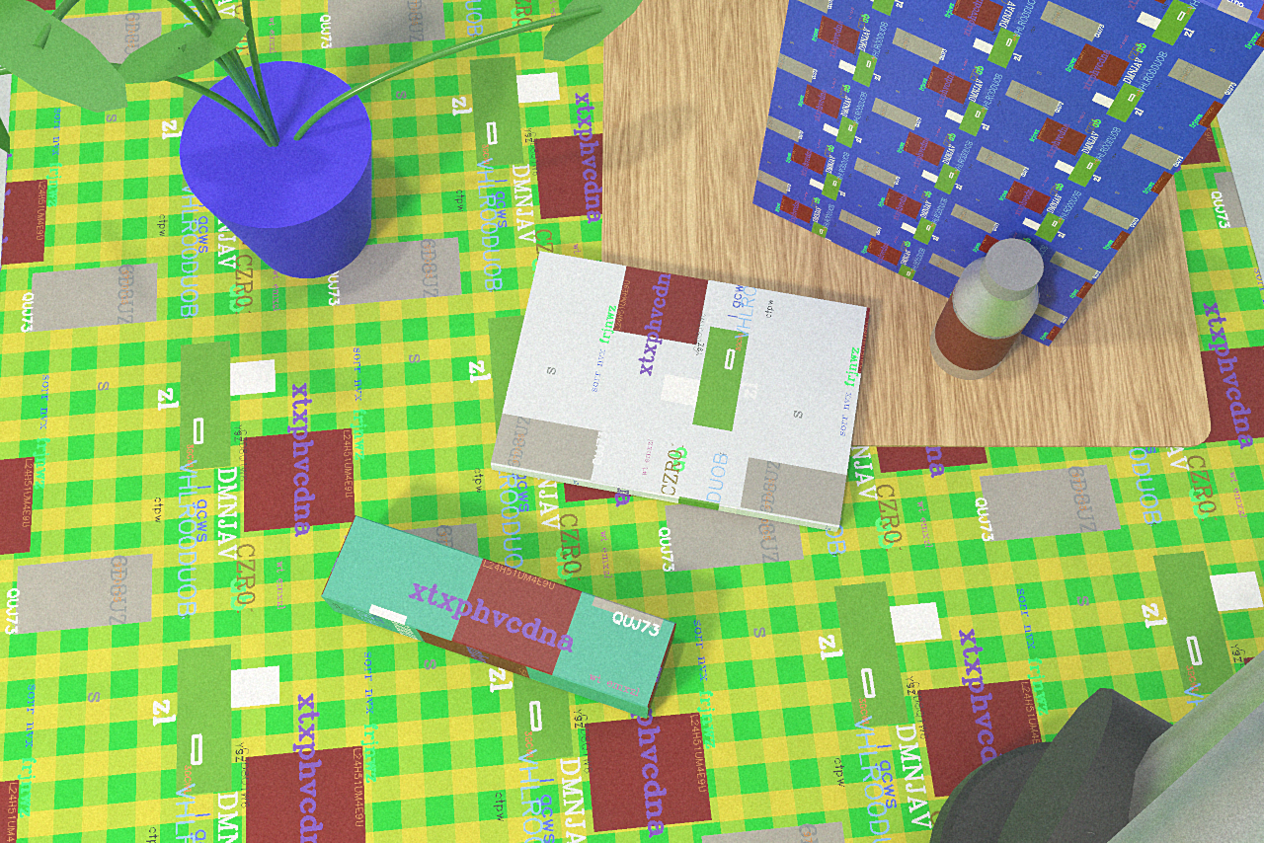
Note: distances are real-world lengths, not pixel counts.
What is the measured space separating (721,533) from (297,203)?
0.294 metres

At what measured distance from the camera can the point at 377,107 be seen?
890mm

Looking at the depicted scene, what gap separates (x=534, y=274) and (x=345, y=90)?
0.150 m

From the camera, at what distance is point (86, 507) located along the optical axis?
799mm

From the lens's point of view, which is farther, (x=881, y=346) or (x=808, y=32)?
(x=881, y=346)

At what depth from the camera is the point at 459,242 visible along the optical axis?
858 mm

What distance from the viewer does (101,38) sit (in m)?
0.906

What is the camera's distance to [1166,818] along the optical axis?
0.921ft

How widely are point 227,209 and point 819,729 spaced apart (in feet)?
1.387

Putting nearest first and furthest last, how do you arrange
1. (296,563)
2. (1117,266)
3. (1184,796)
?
(1184,796) → (296,563) → (1117,266)

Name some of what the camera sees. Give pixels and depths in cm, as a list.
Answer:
- book (684, 391): 81.2 cm

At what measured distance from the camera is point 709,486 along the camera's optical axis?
79.3 centimetres

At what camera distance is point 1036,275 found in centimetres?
73.1

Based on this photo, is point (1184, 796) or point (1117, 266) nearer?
point (1184, 796)

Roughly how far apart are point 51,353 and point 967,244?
20.93 inches

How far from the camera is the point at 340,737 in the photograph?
0.757 m

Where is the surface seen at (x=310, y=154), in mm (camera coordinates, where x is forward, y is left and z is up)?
(771, 175, 145)

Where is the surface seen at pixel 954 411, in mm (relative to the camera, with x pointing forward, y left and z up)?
(820, -187, 6)
